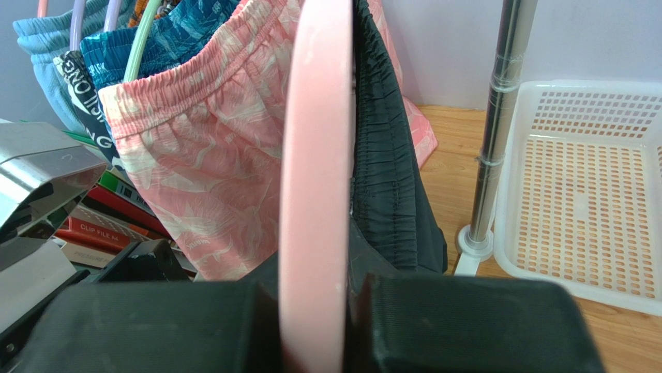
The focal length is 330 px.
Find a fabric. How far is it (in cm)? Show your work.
Position in the image: (70, 63)
Edge pixels: (65, 53), (113, 164)
Apparent size = sqrt((113 - 65)^2 + (164 - 53)^2) = 121 px
Physical size ≈ 12.1 cm
Depth = focal length * physical size / apparent size = 330 * 12.1 / 121 = 33.0 cm
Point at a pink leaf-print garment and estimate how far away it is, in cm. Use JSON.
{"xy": [196, 117], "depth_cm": 32.0}
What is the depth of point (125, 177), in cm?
42.0
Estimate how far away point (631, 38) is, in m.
0.473
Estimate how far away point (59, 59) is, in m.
0.333
